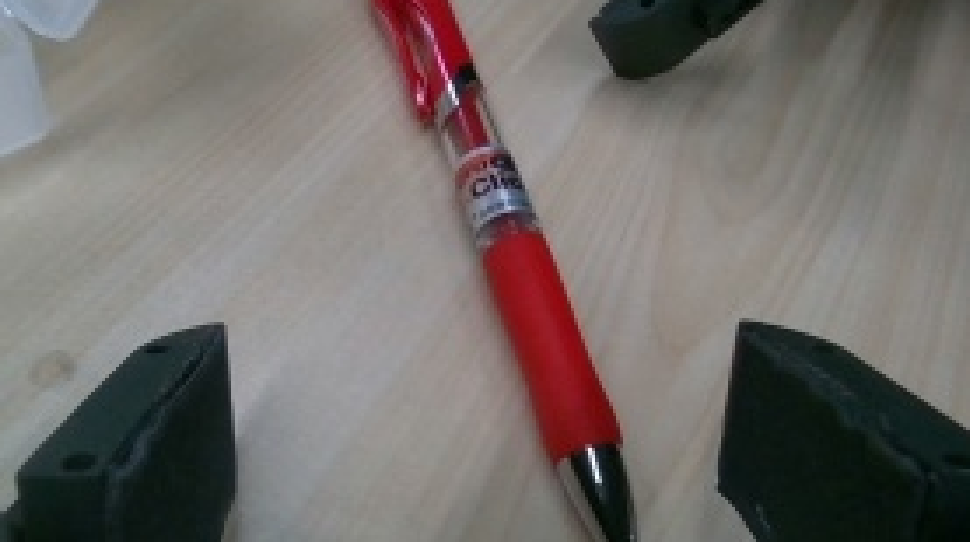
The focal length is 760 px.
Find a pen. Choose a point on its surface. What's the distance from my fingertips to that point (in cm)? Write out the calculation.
Where the fingertips would meet: pixel (475, 369), depth ≈ 11.2 cm
Pen: pixel (579, 431), depth ≈ 11.2 cm
Forward = object depth - fingertip depth = 11.2 - 11.2 = 0.0 cm
Right of the fingertips ≈ 1.5 cm
Down from the fingertips ≈ 0.9 cm
Total distance = sqrt(forward^2 + right^2 + down^2) = sqrt(0.0^2 + 1.5^2 + 0.9^2) = 1.7 cm
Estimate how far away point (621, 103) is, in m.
0.166
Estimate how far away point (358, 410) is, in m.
0.117
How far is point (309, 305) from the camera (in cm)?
12.5
